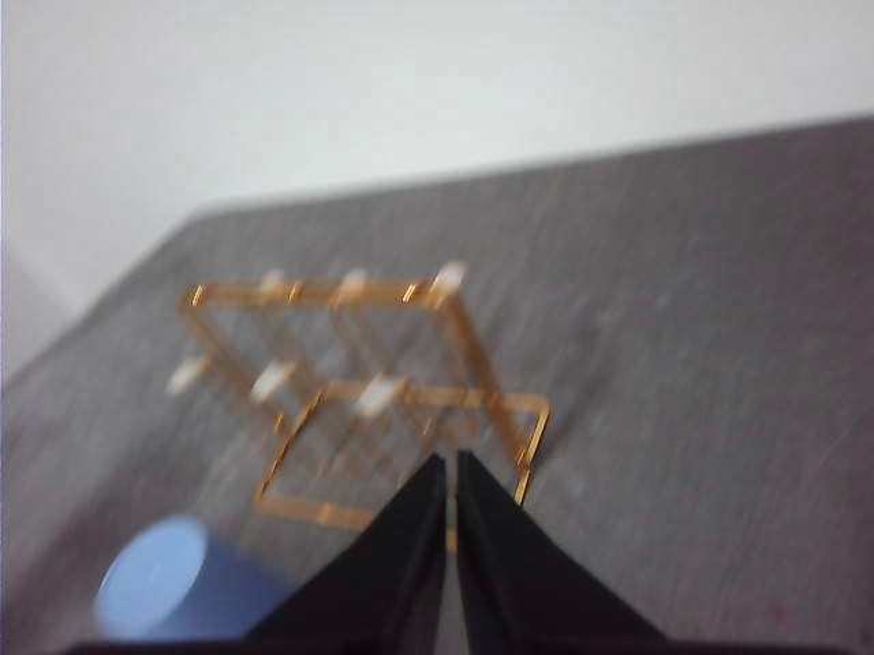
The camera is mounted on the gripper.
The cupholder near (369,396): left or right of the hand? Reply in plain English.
Horizontally, the cupholder near (369,396) is offset from the gripper to the left.
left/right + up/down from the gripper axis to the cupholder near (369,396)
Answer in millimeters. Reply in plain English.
The sideways and vertical offset from the gripper's axis to the cupholder near (369,396) is 40 millimeters left and 73 millimeters down.
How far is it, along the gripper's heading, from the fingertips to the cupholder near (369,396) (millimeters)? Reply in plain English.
Depth-wise, along the approach, the cupholder near (369,396) lies in front of the fingers by 171 millimeters.
